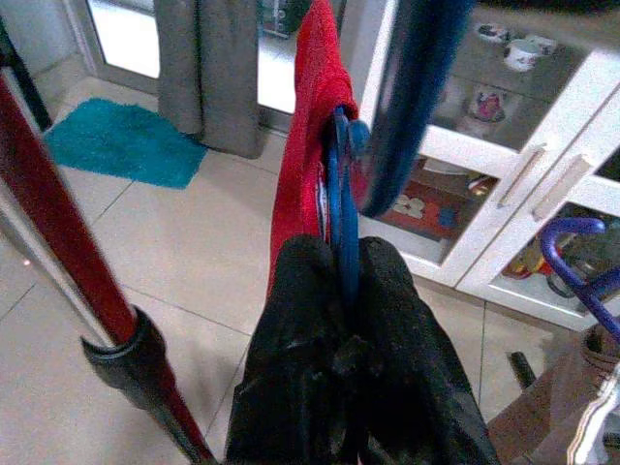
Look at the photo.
Question: Can you tell how far the spot at x=566, y=150 is from the camera? Tell me briefly.
Answer: 64.7 centimeters, roughly.

Question: Depth-wise, which is further back, the spot at x=464, y=284 or the spot at x=571, y=91? Tell me briefly.
Answer: The spot at x=464, y=284 is deeper.

Question: Taking the spot at x=23, y=108 as the closer one, how much farther is the spot at x=568, y=93? Tell me briefly.
Answer: By about 48.2 centimeters.

